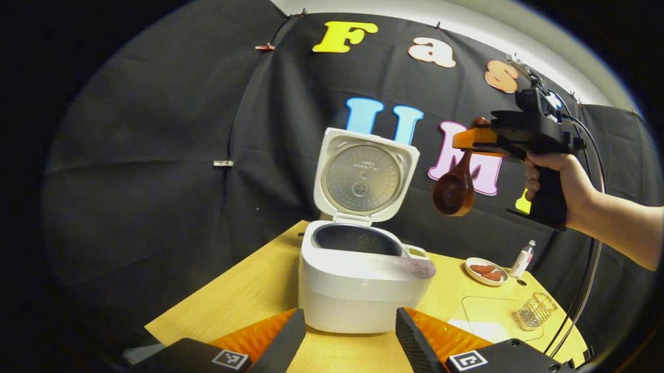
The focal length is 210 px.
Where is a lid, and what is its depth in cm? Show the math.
Location: (365, 161)
Opposite edges: (316, 170), (406, 188)
Size in pixels = √((406 - 316)² + (188 - 170)²) = 92 px
Physical size ≈ 23.3 cm
Depth = focal length · physical size / size in pixels = 210 · 23.3 / 92 = 53.2 cm
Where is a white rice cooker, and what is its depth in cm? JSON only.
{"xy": [365, 273], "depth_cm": 28.5}
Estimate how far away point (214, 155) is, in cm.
71.0
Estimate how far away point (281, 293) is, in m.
0.406
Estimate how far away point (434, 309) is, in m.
0.440
